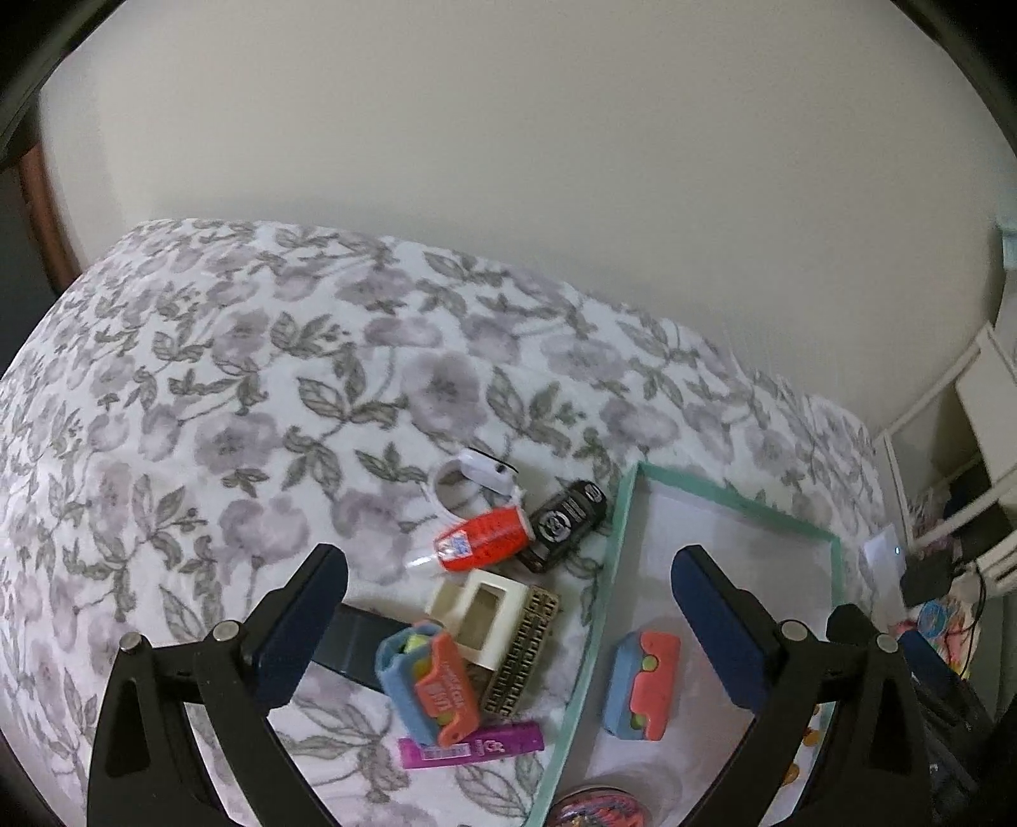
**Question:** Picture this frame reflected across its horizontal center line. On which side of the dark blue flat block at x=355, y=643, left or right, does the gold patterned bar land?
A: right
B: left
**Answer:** A

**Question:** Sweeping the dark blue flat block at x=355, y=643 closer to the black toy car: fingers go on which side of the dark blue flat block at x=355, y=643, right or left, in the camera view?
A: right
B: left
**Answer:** B

